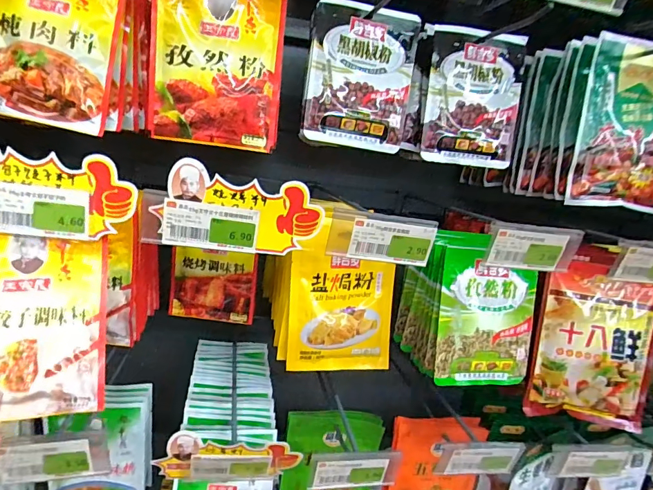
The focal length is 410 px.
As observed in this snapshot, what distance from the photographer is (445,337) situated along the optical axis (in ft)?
1.518

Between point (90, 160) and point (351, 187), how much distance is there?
18.78 inches

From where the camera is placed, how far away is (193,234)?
0.352 metres

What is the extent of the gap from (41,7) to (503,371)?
23.36 inches

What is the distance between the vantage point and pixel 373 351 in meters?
0.512

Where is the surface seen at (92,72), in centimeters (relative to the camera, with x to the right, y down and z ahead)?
(-21.5, -15.8, 36.5)

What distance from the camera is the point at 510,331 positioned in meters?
0.482

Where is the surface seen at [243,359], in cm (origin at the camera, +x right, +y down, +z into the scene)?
(-13.1, 18.0, 63.8)

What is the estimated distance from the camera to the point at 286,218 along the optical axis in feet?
1.178

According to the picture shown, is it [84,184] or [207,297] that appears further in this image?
[207,297]

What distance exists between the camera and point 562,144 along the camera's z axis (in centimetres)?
53.7

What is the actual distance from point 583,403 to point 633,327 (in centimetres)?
10.9

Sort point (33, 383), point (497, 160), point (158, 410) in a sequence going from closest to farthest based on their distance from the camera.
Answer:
point (33, 383), point (497, 160), point (158, 410)

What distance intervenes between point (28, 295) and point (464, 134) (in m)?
0.492

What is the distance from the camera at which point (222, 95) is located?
379 millimetres

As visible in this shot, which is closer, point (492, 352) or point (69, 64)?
point (69, 64)

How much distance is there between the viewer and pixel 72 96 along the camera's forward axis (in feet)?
1.193

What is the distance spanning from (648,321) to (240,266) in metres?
0.518

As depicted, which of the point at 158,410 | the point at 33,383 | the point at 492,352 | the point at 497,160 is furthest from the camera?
the point at 158,410

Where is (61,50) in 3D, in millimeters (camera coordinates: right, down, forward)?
(-237, -174, 355)

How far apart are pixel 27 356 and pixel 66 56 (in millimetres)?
261

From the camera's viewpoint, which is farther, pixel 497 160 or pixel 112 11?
pixel 497 160

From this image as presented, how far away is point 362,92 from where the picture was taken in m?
0.484
